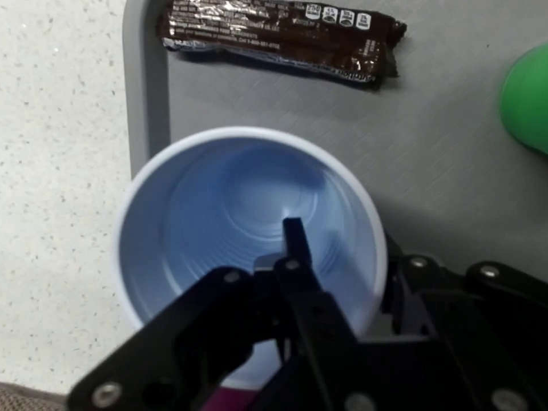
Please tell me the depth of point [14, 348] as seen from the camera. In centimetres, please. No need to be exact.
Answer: About 28 cm.
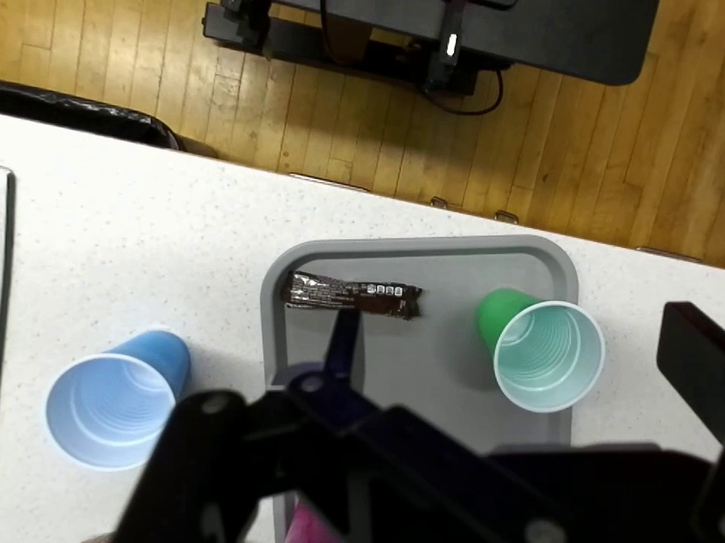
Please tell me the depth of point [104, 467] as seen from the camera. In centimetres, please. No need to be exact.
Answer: About 42 cm.
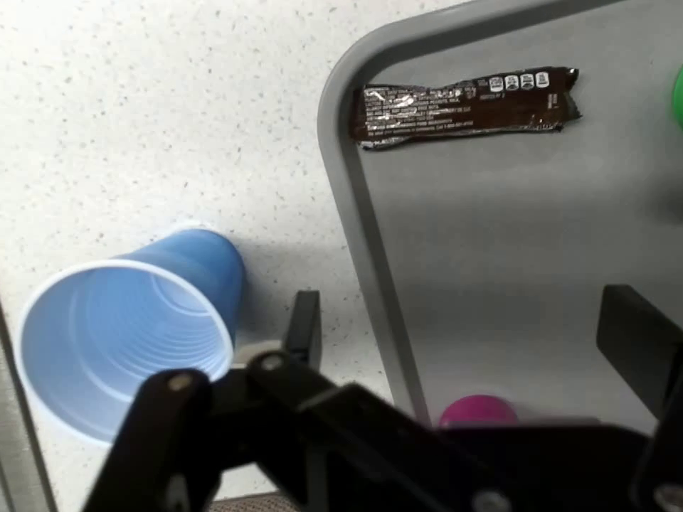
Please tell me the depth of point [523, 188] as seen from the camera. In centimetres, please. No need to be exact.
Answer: About 31 cm.
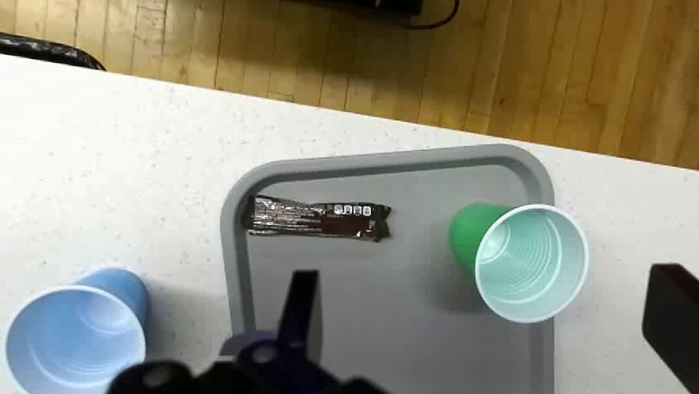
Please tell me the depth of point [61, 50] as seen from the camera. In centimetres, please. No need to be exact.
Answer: About 82 cm.
